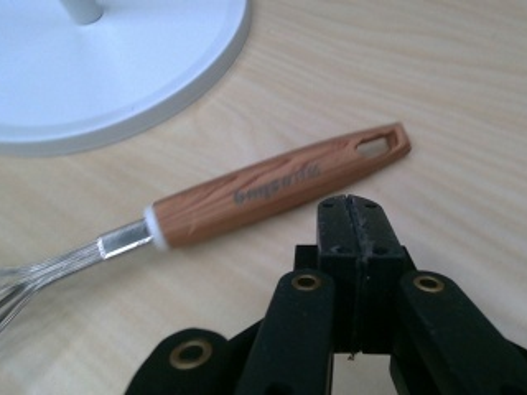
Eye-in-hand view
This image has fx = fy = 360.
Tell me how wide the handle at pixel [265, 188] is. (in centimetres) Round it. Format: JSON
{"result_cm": 2}

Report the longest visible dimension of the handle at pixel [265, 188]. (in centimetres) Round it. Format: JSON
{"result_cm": 12}

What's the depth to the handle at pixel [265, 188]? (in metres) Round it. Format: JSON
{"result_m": 0.15}

